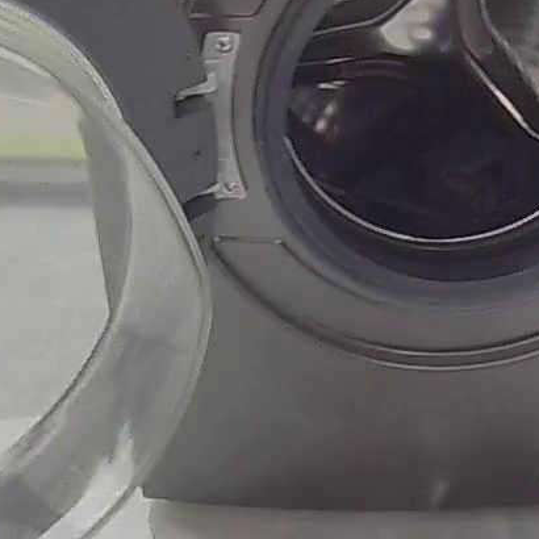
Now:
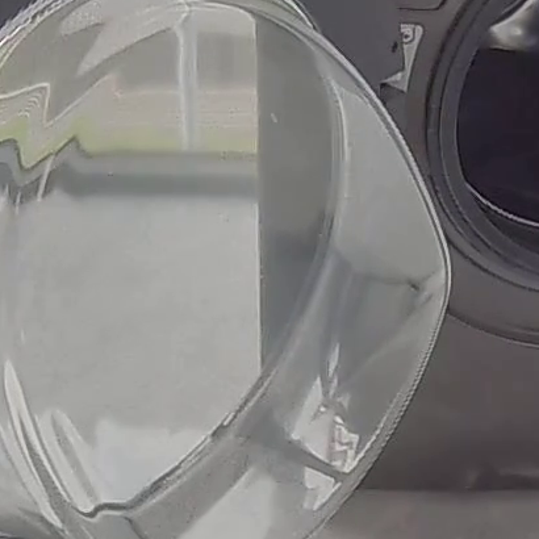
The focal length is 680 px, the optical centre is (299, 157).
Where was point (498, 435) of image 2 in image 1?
[377, 455]
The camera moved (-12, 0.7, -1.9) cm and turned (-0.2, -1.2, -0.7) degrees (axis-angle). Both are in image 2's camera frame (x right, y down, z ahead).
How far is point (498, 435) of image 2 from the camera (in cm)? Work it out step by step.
Same point in image 1: (377, 455)
Lens distortion: too large to triangulate
Depth ≈ 66.6 cm
